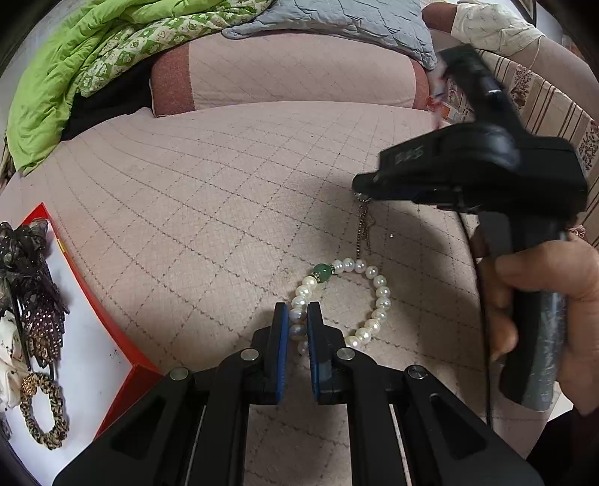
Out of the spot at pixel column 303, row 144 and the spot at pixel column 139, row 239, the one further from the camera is the spot at pixel column 303, row 144.
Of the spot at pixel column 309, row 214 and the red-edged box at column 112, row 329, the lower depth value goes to the red-edged box at column 112, row 329.
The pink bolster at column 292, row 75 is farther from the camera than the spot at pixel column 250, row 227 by 23.5 cm.
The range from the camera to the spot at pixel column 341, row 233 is 17.9 cm.
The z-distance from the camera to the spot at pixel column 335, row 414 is 9.5 cm.
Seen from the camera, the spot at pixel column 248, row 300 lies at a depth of 13.6 cm.
